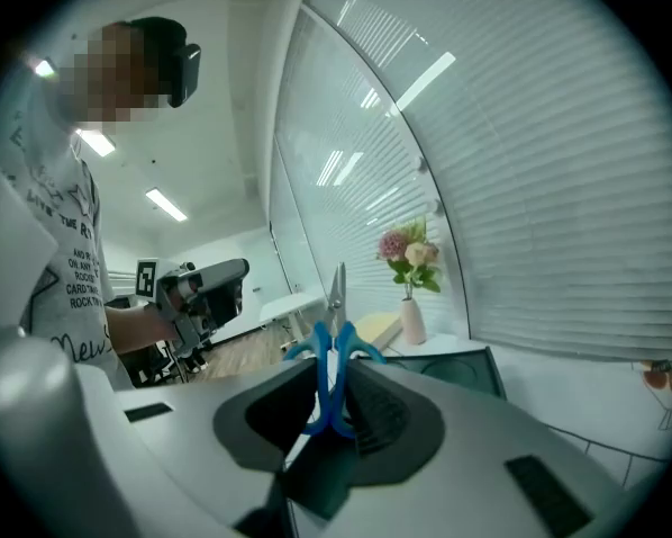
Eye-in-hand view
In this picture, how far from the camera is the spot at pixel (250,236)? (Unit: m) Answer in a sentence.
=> From the lens, the spot at pixel (250,236) is about 4.16 meters away.
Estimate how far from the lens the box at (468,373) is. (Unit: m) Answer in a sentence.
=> The photo places the box at (468,373) at a depth of 0.19 meters.
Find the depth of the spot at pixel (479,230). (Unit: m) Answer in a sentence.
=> The distance from the camera to the spot at pixel (479,230) is 0.29 meters.
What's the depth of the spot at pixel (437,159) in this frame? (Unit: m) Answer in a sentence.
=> The camera sees the spot at pixel (437,159) at a depth of 0.31 meters.
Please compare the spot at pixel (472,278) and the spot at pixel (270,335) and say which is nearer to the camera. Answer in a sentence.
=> In this photo, of the spot at pixel (472,278) and the spot at pixel (270,335), the one closer to the camera is the spot at pixel (472,278).
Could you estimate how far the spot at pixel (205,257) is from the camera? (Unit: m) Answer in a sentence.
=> Judging by eye, the spot at pixel (205,257) is 3.67 meters from the camera.
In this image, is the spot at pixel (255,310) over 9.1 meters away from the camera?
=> No.
